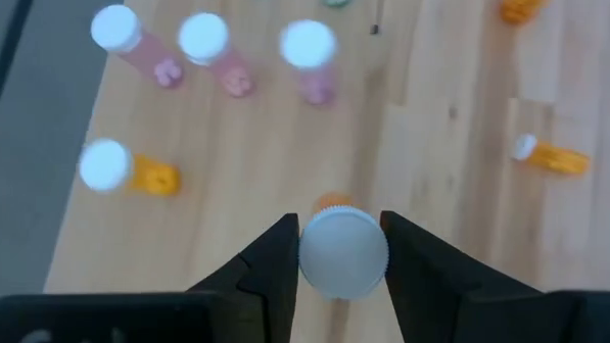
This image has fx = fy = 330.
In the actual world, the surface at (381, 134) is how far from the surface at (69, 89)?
~140.2cm

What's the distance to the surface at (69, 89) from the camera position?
~129.7cm

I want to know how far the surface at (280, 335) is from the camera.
~7.6cm

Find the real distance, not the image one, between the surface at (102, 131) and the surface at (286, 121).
~13.8cm

